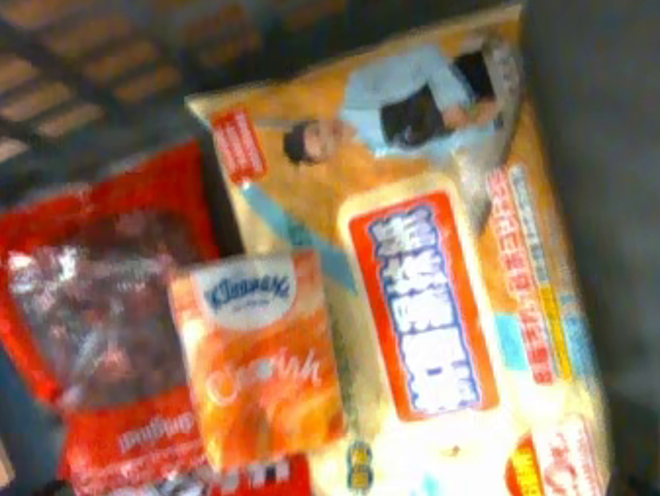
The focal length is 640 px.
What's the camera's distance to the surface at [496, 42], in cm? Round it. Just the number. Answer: 25
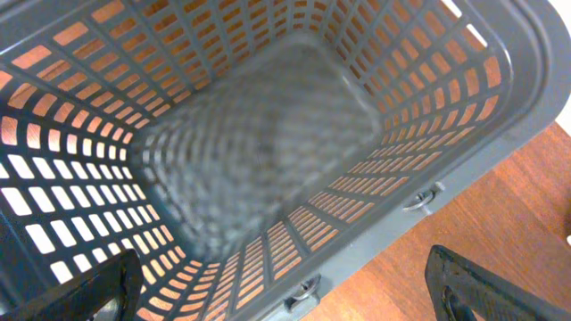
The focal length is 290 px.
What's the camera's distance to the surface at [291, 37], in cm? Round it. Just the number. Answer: 46
